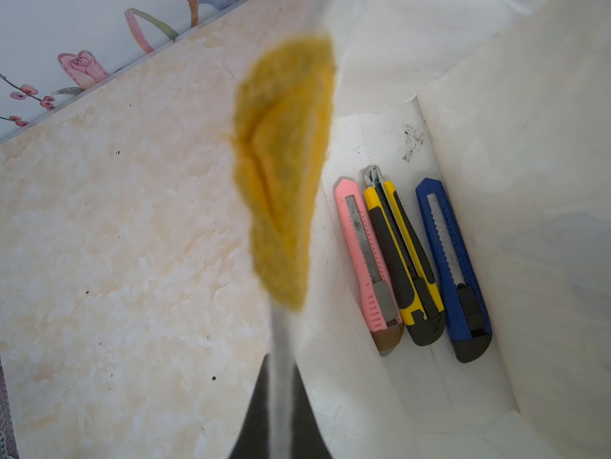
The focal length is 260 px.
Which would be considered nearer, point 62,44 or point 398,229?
point 398,229

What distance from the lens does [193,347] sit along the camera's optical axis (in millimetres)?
287

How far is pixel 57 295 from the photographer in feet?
1.014

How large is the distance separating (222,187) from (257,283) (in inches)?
4.33

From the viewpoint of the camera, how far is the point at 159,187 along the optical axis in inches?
11.78

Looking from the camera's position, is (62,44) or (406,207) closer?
(406,207)

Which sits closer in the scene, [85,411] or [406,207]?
[406,207]

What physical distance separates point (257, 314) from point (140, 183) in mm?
210

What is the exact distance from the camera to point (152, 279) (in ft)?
0.970

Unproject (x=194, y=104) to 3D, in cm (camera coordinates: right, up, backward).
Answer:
(-13.7, 14.3, -29.9)

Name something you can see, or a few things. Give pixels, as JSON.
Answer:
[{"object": "blurred yellow handle", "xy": [282, 170]}]

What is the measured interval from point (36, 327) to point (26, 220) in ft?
0.451

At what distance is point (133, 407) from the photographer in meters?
0.293

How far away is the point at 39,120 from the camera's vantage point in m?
0.332

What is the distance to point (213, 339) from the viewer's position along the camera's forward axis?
0.935ft

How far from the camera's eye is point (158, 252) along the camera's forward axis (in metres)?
0.296

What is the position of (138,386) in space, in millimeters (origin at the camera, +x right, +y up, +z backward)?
(-200, -176, -293)

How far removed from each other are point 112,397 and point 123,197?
9.09 inches
